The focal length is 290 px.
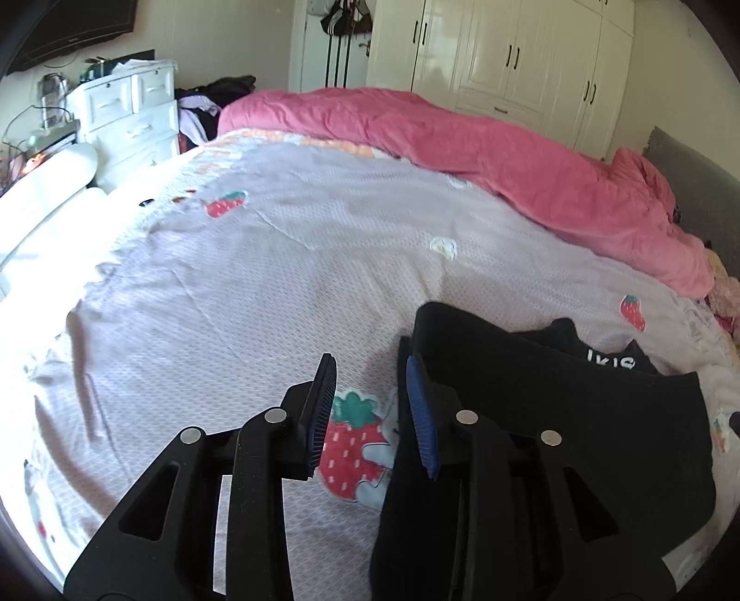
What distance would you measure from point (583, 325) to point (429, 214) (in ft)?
0.787

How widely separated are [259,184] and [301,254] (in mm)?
184

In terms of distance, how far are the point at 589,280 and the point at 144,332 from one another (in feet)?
1.728

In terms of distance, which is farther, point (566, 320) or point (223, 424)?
point (566, 320)

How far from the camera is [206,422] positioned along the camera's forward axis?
0.148 m

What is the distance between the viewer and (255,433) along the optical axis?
68mm

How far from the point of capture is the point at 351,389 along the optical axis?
0.187 metres

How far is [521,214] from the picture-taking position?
42.1 cm

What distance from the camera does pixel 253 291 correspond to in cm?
23.0

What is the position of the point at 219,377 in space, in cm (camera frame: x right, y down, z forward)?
(-10.5, 5.8, 17.3)

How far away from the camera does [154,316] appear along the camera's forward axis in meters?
0.195

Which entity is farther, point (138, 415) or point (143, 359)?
point (143, 359)

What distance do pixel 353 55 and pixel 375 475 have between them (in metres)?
3.388

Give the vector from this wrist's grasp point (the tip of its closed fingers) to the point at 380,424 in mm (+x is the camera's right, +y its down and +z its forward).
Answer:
(7, 49, 41)

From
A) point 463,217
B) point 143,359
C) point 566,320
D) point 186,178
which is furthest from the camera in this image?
point 186,178

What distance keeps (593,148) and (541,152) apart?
2585mm

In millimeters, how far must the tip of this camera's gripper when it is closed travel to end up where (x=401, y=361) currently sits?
75

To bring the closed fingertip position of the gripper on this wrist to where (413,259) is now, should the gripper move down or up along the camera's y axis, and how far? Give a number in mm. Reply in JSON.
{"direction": "up", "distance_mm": 71}

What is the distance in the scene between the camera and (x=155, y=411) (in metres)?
0.143

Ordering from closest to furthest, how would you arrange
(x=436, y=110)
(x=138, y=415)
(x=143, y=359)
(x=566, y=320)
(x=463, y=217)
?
1. (x=138, y=415)
2. (x=143, y=359)
3. (x=566, y=320)
4. (x=463, y=217)
5. (x=436, y=110)

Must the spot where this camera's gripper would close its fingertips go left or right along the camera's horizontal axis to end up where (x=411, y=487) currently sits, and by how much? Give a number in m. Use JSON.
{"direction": "right", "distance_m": 0.021}

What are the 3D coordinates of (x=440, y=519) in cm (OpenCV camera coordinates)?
(3.6, 11.4, 10.8)

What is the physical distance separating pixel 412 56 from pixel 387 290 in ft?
8.325

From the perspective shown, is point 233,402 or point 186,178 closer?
point 233,402

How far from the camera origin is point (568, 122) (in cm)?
177.1

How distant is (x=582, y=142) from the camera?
1.842 metres

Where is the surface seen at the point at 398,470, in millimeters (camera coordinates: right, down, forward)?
(15, 91, 127)
